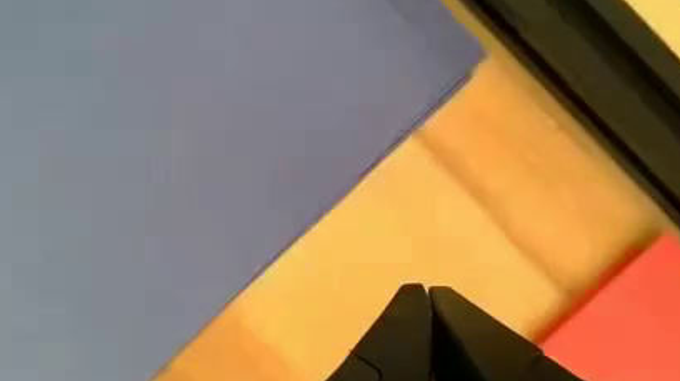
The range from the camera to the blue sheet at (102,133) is 0.142m.
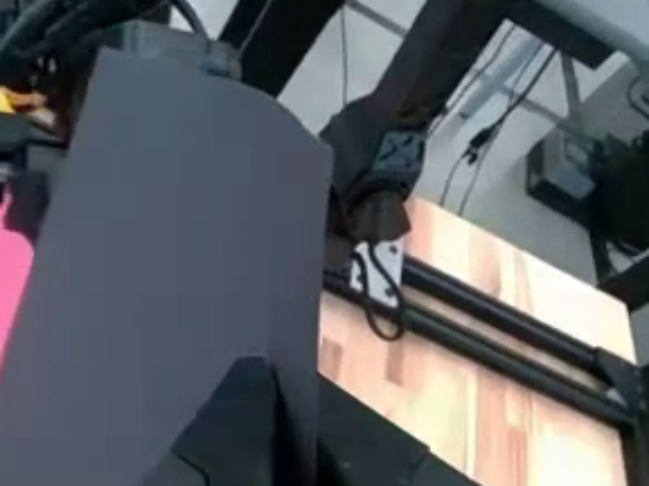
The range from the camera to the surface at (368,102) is 0.580m.
